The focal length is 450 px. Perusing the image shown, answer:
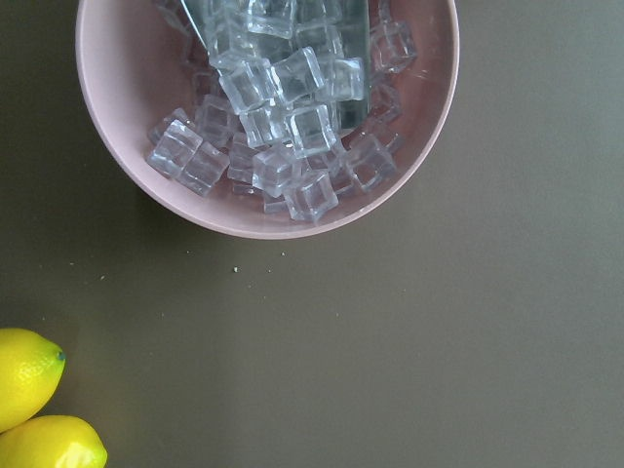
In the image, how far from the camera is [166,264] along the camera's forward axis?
0.338 m

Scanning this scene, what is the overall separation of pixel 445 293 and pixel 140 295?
9.10 inches

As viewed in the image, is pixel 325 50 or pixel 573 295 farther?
pixel 573 295

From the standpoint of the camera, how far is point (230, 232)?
0.242 metres

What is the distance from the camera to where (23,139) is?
32.8 cm

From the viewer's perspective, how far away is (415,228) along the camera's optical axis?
1.126 ft

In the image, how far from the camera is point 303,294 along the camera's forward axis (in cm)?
34.3

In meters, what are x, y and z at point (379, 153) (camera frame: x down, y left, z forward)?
(-0.045, -0.038, 0.259)

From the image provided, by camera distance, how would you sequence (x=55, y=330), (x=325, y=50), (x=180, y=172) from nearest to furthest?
(x=325, y=50) → (x=180, y=172) → (x=55, y=330)

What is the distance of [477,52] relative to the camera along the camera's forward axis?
13.23 inches

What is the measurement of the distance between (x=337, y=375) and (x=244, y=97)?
0.717 ft

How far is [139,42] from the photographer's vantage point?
0.896 feet

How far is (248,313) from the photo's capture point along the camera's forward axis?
343 mm

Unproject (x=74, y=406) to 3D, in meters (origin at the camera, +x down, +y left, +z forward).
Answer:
(0.132, 0.182, 0.342)

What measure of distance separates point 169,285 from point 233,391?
0.095 m

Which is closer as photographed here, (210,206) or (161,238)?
(210,206)

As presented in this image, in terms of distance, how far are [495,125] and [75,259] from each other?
0.330m

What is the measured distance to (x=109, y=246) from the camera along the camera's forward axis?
1.100 ft

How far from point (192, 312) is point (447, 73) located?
0.788ft

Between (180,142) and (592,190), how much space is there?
0.997ft

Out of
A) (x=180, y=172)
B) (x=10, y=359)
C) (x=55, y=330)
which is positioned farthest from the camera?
(x=55, y=330)

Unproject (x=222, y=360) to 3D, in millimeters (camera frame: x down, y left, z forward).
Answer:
(98, 69, 345)

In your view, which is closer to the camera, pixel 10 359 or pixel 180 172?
pixel 180 172
